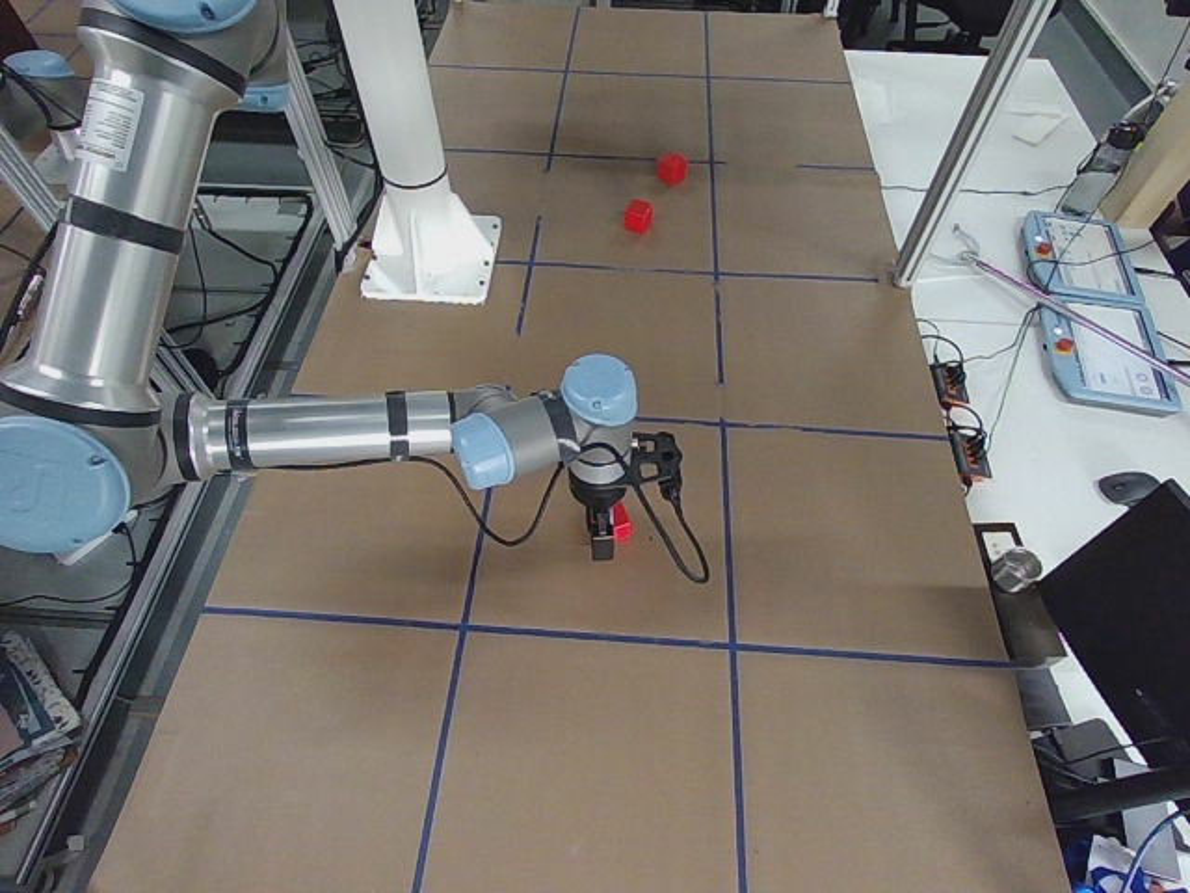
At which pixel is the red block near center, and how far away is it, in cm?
(638, 214), 151.8 cm
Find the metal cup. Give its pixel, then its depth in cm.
(1014, 570), 108.6 cm
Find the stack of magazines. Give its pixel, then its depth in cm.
(39, 728), 152.8 cm
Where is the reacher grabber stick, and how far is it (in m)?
(971, 255), 1.645 m
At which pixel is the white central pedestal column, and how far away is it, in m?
(426, 246), 1.374 m
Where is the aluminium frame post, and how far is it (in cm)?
(1023, 32), 101.8 cm
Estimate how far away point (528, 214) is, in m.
1.579
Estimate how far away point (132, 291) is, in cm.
55.4
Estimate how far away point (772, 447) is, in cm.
121.6
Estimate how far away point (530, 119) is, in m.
1.803
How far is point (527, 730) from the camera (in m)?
0.941
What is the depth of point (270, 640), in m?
1.012
